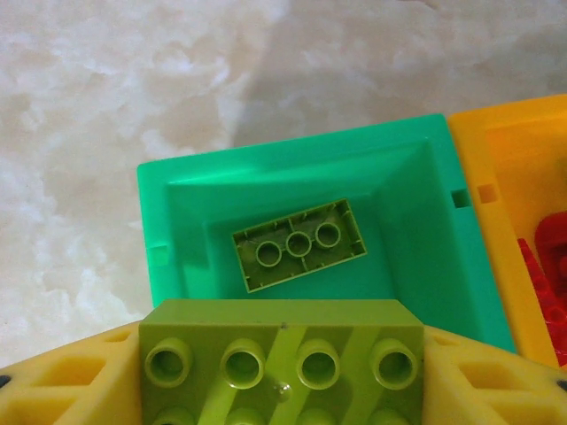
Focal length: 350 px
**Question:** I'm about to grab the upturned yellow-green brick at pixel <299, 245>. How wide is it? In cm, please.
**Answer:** 3.1 centimetres

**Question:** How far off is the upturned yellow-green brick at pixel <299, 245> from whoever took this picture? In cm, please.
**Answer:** 18.2 centimetres

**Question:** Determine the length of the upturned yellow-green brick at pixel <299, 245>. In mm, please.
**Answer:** 63 millimetres

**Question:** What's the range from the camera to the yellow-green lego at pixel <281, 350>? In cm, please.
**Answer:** 7.7 centimetres

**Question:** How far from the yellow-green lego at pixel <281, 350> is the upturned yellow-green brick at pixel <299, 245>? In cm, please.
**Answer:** 10.6 centimetres

